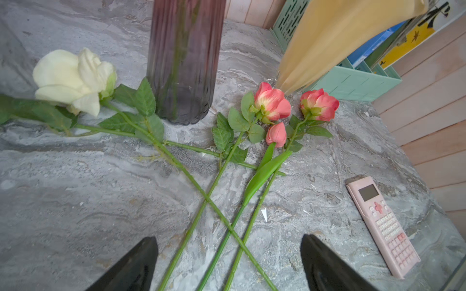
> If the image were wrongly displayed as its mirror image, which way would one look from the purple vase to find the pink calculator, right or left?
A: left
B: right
A
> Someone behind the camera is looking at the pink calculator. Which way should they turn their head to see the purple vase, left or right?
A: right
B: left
B
